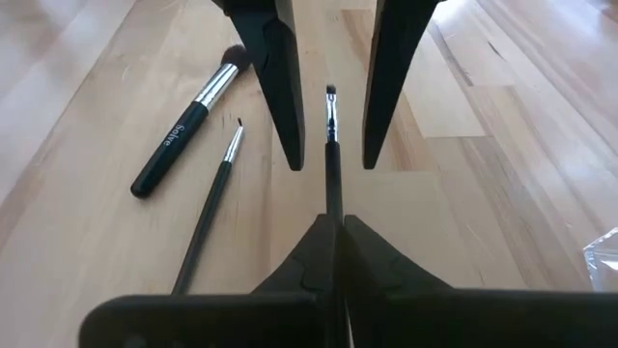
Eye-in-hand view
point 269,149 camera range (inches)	7.3
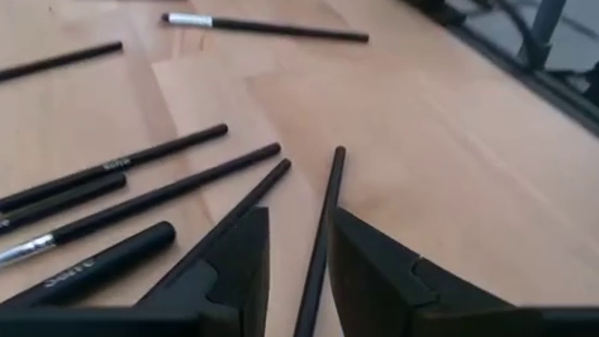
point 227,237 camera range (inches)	3.4
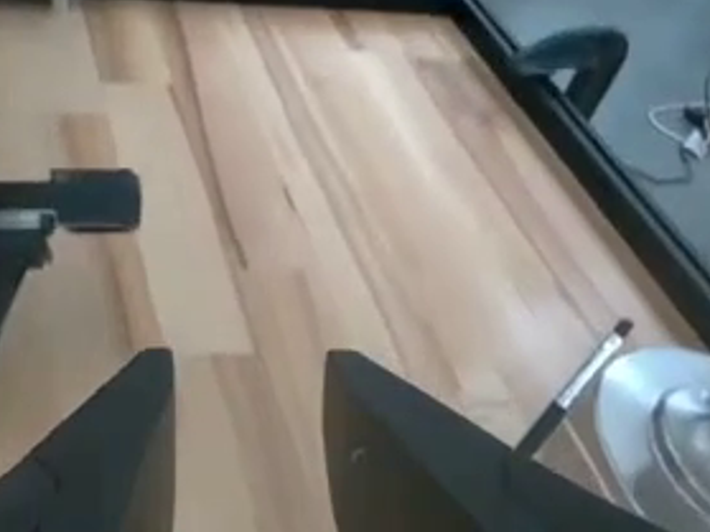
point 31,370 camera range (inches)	13.0
